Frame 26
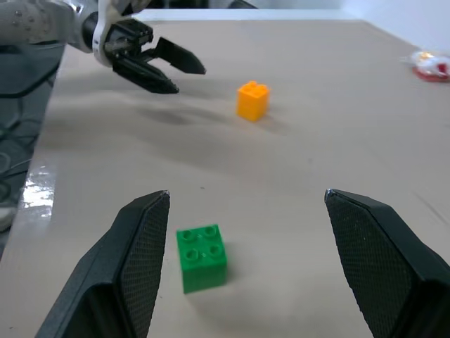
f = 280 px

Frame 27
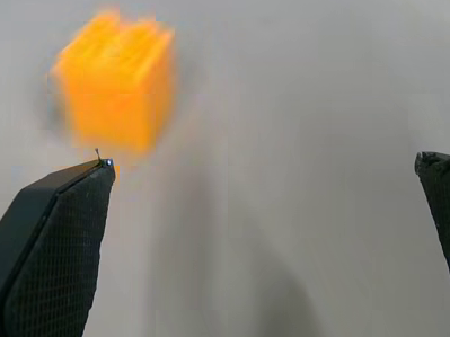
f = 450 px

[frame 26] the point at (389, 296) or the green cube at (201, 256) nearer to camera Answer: point at (389, 296)
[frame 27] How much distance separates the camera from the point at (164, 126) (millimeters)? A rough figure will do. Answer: 193
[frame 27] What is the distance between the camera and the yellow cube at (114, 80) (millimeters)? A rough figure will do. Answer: 155
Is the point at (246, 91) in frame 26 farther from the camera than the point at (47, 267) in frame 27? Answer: Yes
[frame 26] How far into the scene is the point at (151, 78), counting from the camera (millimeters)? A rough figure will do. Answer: 315
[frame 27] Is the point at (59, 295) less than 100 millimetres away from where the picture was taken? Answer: Yes
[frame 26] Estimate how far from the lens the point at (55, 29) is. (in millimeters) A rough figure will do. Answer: 330
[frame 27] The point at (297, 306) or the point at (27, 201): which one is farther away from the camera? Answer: point at (297, 306)
